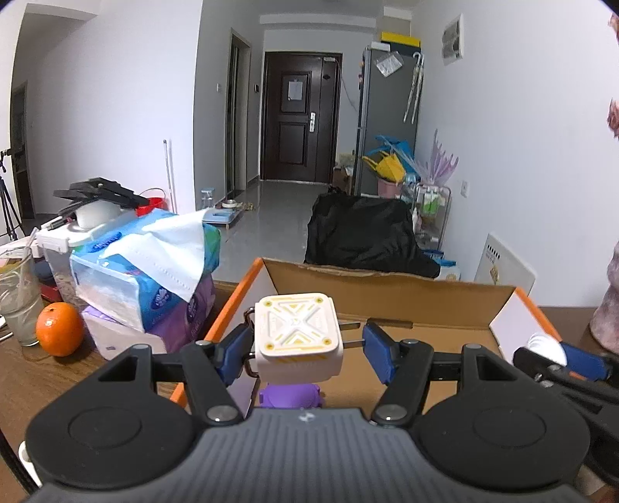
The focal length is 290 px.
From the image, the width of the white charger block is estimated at 4.0 cm.
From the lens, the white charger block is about 12.5 cm away.
